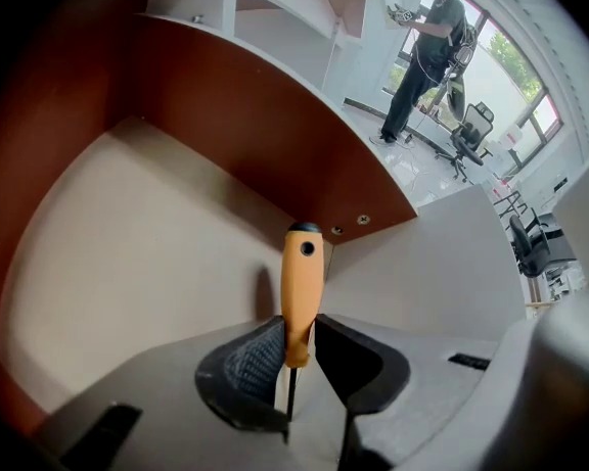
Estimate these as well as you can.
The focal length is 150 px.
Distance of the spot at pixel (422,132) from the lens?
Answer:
Around 183.7 centimetres.
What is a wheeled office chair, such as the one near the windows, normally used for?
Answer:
Sitting at a desk
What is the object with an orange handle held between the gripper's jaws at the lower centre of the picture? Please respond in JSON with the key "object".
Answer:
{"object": "screwdriver"}
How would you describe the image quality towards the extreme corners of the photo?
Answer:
The extreme corners are darkened by vignetting, and the wide-angle view appears distorted.
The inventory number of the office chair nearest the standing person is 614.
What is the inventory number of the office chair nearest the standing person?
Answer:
614
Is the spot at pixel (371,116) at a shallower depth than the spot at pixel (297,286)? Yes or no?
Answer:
No.
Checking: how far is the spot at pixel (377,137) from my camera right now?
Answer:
145.2 centimetres.
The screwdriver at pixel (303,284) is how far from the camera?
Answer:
Its depth is about 9.2 centimetres.
